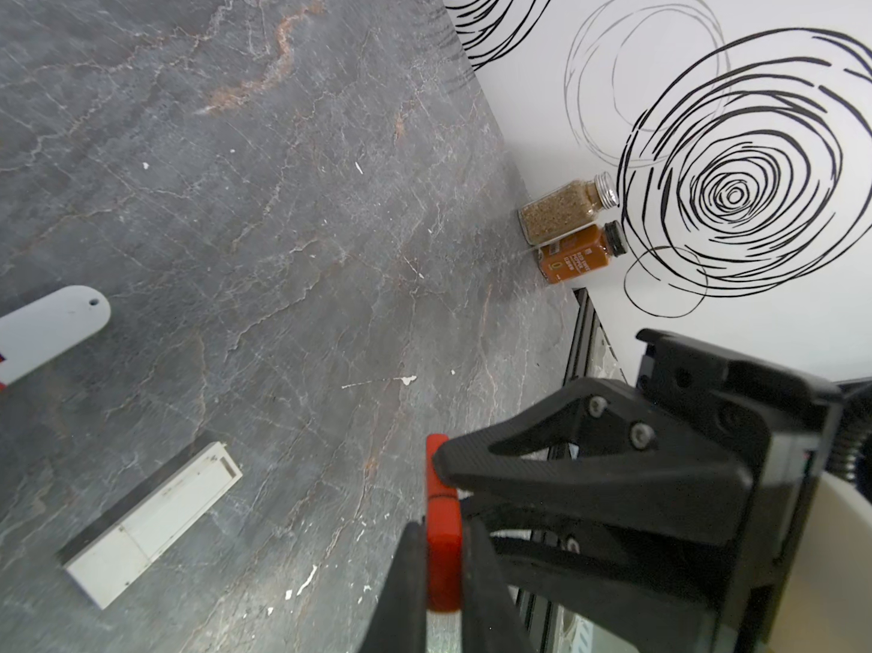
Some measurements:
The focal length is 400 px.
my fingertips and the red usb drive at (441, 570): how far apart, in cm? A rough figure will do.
1
